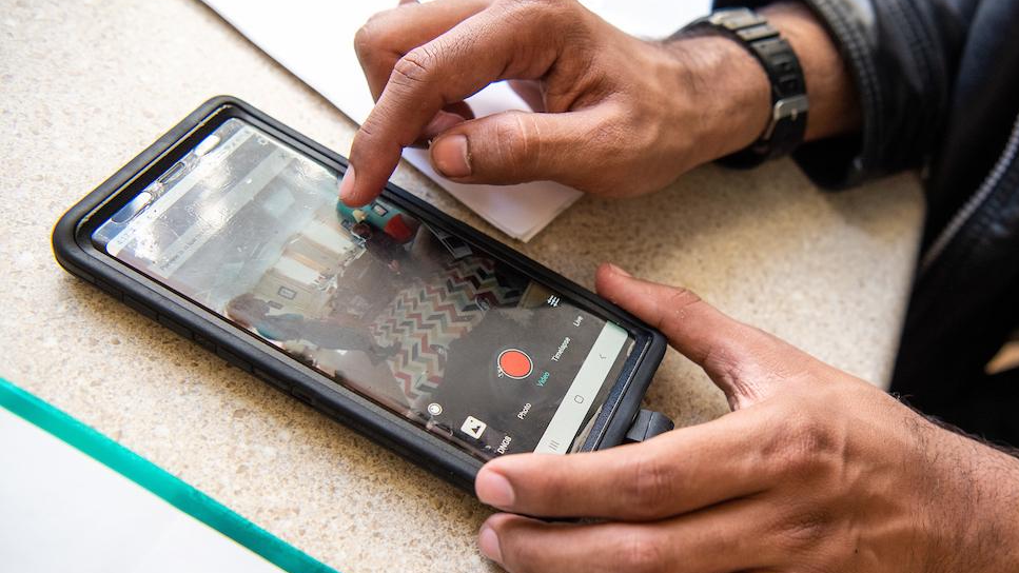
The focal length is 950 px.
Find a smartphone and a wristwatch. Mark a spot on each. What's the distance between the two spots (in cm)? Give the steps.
Smartphone: at (356, 298), depth ≈ 24.4 cm
Wristwatch: at (778, 81), depth ≈ 32.1 cm
Difference across the image ≈ 14.3 cm
Depth difference = 32.1 - 24.4 = 7.7 cm
Total distance = √(difference across the image² + depth difference²) = √(14.3² + 7.7²) = 16.2 cm
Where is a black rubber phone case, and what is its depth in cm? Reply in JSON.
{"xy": [291, 369], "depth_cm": 22.9}
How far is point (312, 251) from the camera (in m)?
0.25
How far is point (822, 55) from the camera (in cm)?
33.7
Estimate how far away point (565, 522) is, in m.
0.23
